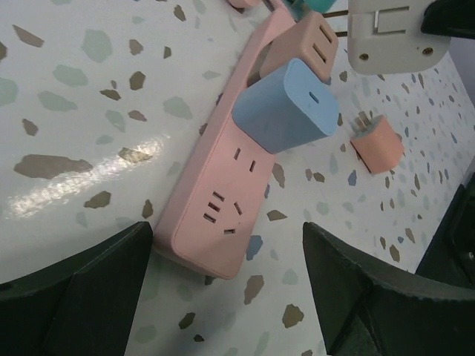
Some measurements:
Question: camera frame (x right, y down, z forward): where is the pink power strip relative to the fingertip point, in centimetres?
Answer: (-1.1, 0.1, -0.5)

